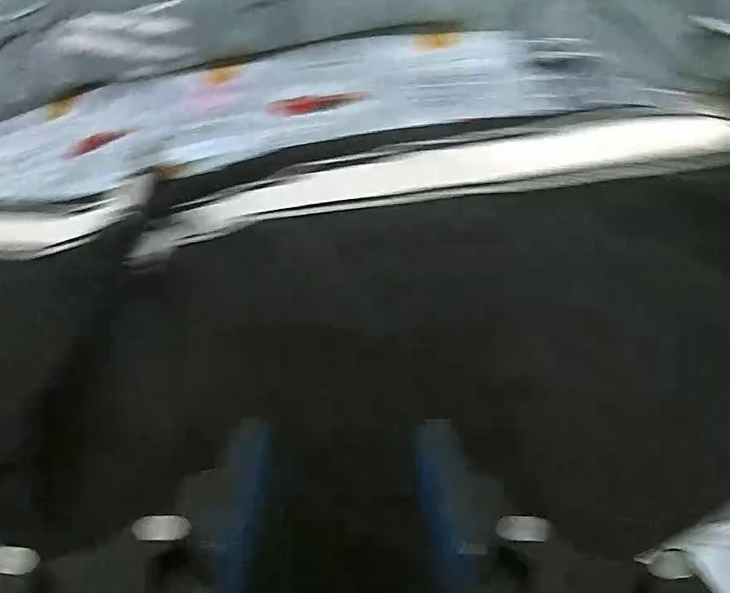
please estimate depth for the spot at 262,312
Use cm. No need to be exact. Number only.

23

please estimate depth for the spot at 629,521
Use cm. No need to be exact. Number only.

15

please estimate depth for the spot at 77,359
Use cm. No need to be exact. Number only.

23

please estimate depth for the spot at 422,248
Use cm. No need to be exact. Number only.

24

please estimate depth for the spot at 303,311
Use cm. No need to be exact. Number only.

22

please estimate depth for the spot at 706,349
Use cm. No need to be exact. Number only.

17

